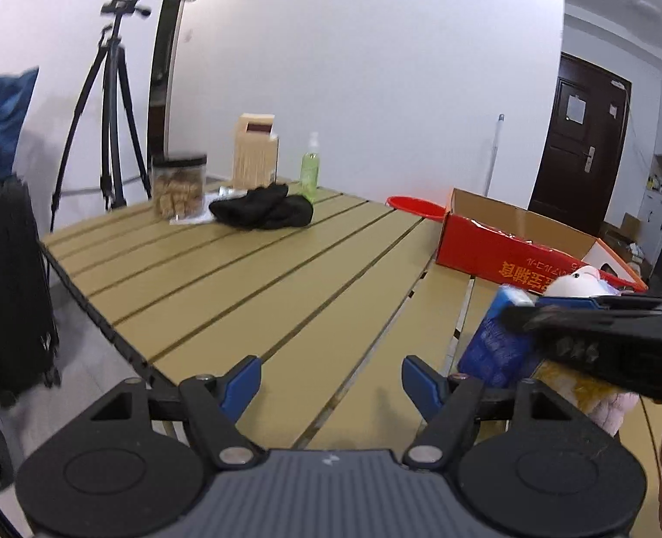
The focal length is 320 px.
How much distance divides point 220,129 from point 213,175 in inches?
14.87

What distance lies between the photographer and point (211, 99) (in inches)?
85.22

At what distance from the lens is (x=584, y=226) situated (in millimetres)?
2904

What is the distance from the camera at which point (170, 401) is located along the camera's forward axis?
3.55 inches

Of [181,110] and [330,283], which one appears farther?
[181,110]

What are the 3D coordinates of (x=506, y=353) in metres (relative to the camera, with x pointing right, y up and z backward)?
(0.114, -0.053, -0.182)

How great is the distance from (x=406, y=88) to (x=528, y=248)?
1.456m

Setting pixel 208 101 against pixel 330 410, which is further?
pixel 208 101

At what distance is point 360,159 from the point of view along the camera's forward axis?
1740 mm

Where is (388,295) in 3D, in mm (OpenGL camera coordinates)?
(58, -27, -323)

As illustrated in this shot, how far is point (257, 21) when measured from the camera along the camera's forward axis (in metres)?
1.731

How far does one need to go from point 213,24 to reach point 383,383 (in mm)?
2843

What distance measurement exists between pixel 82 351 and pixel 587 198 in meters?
4.365

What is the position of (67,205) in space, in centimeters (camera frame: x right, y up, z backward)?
(-93.5, 23.8, -85.1)

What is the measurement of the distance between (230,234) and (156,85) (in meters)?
3.528

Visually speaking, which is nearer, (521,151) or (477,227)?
(477,227)

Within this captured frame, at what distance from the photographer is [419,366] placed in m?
0.132

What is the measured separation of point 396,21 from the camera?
134.1 cm

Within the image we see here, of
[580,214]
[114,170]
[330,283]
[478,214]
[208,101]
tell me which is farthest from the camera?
[580,214]

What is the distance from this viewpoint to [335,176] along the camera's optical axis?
73.00 inches

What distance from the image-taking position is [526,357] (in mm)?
172

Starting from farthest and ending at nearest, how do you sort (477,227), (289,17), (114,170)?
1. (289,17)
2. (114,170)
3. (477,227)

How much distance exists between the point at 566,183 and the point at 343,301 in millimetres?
3869
